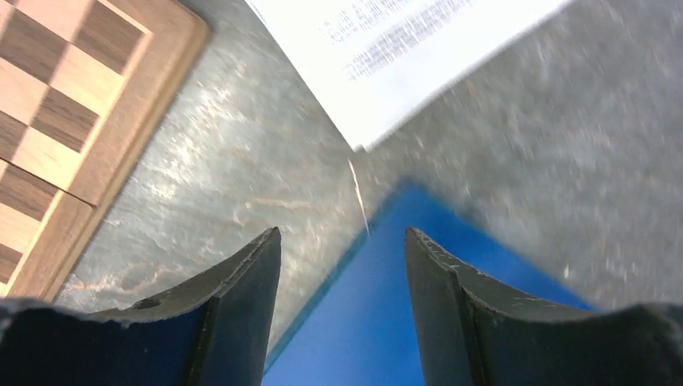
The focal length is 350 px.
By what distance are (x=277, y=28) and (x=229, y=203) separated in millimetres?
133

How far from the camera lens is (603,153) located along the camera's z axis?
297 mm

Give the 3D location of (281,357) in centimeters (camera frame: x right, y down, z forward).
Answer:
(-6.2, 15.4, 32.9)

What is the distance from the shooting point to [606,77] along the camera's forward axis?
27.5 centimetres

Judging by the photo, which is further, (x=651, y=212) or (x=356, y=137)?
(x=651, y=212)

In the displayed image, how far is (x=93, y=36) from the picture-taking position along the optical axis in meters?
0.204

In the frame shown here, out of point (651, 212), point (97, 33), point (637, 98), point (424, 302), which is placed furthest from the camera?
point (651, 212)

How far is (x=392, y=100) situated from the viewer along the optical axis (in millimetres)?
262

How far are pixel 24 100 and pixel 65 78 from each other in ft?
0.095

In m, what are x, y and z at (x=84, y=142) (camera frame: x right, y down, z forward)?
(-0.169, -0.034, 0.222)

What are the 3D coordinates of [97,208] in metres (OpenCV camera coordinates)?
(-0.174, 0.010, 0.239)

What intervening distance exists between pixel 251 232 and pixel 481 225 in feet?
0.646

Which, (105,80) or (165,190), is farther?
(165,190)

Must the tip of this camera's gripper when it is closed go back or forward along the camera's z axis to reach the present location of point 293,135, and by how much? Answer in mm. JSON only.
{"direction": "forward", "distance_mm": 112}

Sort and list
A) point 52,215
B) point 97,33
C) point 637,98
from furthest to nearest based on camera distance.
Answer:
point 637,98
point 52,215
point 97,33

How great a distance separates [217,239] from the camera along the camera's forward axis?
282 millimetres

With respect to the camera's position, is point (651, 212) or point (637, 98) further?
point (651, 212)

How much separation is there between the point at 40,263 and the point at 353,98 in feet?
0.832

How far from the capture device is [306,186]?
0.276 metres

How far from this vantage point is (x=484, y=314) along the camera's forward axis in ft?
0.215

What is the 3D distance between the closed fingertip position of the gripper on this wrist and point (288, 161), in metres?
0.134

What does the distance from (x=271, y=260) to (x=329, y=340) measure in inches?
9.04

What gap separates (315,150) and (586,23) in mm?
226

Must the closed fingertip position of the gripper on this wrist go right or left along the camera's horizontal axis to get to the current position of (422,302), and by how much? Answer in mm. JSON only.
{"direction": "right", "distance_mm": 27}

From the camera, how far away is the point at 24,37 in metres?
0.200

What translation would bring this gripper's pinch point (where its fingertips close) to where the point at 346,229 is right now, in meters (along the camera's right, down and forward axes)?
(0.001, 0.011, 0.143)

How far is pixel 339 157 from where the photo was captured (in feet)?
0.891
